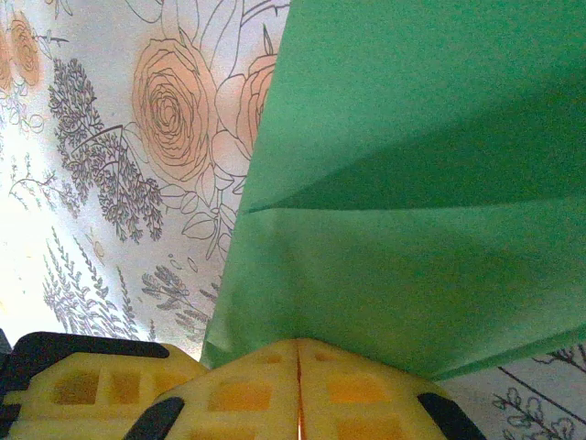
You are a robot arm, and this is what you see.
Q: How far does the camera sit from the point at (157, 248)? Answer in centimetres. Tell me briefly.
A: The depth of the point at (157, 248) is 12.7 cm.
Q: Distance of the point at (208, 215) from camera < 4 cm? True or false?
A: False
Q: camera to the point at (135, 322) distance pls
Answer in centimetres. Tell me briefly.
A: From the lens, the point at (135, 322) is about 15.7 cm away.
